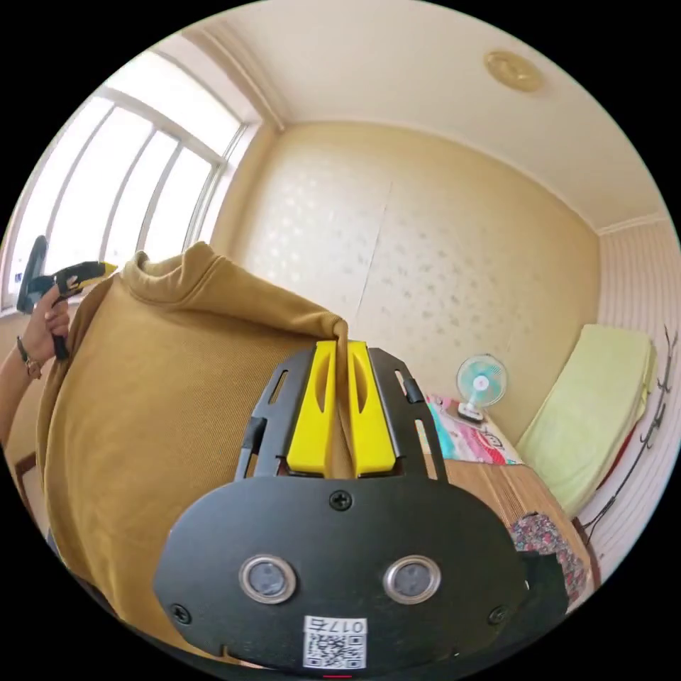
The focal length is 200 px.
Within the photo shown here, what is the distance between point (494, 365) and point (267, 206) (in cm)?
216.0

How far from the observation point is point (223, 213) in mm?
1246

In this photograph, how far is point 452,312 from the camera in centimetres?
132.4

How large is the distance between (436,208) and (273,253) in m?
1.36

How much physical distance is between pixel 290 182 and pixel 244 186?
1.359 feet

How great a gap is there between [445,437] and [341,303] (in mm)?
1120

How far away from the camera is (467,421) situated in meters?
1.12

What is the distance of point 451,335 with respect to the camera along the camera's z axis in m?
1.35

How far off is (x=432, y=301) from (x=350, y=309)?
60.8 cm

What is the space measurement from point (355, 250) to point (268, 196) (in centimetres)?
97.6

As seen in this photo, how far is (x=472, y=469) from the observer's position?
0.69m

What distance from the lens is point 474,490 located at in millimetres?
570

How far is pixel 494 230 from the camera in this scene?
1.14 meters

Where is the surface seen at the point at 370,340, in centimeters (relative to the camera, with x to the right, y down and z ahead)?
(21.8, -4.4, 144.8)

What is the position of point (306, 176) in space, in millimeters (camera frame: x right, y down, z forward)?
(-292, -1457, 1318)

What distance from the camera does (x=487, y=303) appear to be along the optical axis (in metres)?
1.26

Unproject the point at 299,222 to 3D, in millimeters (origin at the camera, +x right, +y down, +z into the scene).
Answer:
(-339, -1003, 1405)

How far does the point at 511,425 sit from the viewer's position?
4.308 ft
